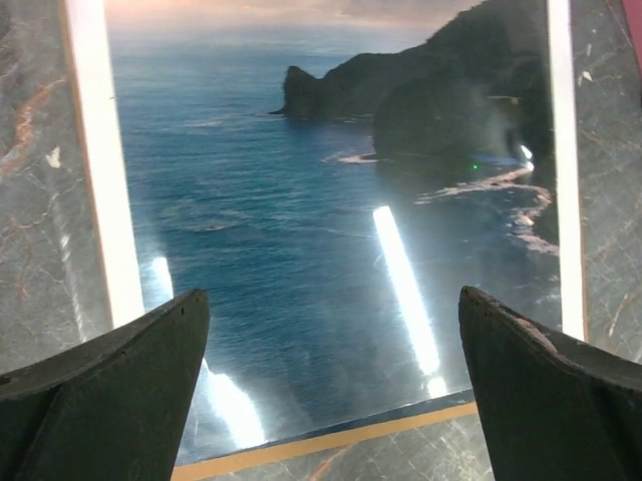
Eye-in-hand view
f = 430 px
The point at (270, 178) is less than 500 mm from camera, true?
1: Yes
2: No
1: Yes
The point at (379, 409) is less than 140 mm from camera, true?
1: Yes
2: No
2: No
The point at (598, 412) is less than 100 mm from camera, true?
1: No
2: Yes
2: Yes
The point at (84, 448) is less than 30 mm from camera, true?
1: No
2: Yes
1: No
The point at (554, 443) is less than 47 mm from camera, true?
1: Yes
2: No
2: No
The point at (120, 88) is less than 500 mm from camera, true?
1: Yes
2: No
1: Yes
